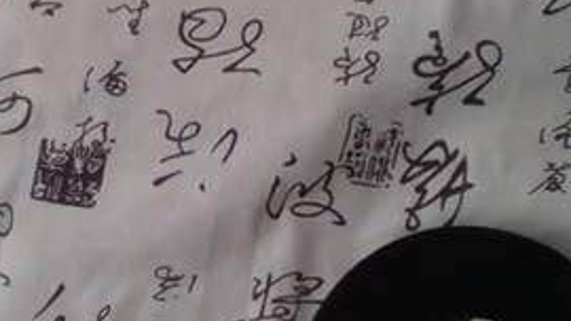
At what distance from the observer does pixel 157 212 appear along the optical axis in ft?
1.392

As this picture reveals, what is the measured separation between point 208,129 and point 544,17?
15.8 centimetres

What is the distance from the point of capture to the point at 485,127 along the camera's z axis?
43.7 centimetres

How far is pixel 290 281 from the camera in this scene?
42.6 cm

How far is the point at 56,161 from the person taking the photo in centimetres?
42.7

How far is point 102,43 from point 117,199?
0.237 ft

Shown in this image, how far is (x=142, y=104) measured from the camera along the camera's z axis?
43.0 centimetres

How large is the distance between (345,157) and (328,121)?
0.71 inches

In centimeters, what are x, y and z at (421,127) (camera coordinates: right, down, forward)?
(6.1, -1.5, 43.5)

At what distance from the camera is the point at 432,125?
0.436 meters

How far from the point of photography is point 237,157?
1.398 feet

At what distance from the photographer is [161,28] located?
0.437 metres

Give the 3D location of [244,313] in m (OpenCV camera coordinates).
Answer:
(-0.018, 0.068, 0.423)

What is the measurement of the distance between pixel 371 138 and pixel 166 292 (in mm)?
115

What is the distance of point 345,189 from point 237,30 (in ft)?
0.286

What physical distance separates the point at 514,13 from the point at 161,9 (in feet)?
0.520

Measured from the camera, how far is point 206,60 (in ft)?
1.425

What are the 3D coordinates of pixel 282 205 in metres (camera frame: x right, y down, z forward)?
(-0.001, 0.020, 0.427)
